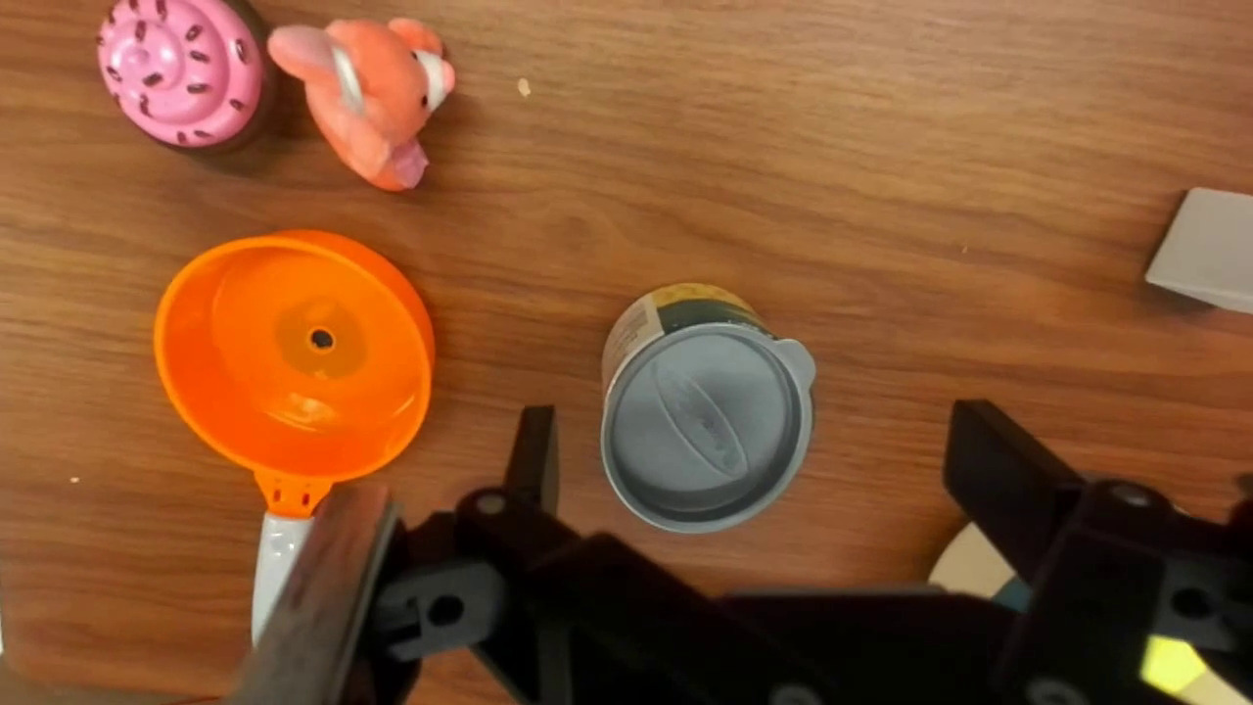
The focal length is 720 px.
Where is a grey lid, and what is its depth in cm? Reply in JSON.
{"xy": [707, 427], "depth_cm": 22.9}
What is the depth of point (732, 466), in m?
0.23
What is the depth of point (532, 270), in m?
0.27
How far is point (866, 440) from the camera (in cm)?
29.4
